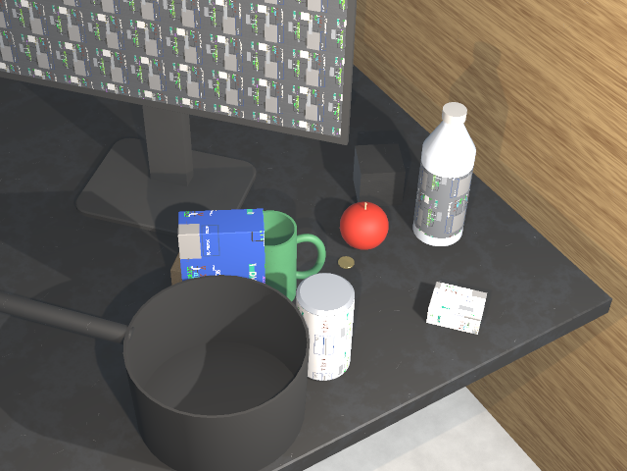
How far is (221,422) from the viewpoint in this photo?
1056 mm

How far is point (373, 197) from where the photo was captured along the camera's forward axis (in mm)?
1442

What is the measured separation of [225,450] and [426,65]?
962mm

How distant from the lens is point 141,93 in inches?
53.30

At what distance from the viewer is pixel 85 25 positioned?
130.3cm

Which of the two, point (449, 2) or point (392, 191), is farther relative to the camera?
point (449, 2)

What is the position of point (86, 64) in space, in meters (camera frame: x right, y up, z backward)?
(-0.293, 0.221, -1.346)

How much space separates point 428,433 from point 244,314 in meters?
0.936

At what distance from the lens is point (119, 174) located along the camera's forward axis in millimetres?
1476

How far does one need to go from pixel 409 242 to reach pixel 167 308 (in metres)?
0.372

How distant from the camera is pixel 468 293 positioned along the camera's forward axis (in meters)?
1.298

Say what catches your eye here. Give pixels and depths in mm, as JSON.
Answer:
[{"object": "bottle", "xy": [445, 180], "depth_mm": 1318}, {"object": "pot", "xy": [206, 369], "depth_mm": 1234}]

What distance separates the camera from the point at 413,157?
153.3 centimetres

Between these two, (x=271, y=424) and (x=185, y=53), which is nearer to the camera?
(x=271, y=424)

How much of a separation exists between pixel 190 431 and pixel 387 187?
0.504 metres

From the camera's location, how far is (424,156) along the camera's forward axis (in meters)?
1.320

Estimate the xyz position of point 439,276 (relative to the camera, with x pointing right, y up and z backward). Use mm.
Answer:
(164, -53, -1359)

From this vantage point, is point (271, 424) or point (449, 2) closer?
point (271, 424)
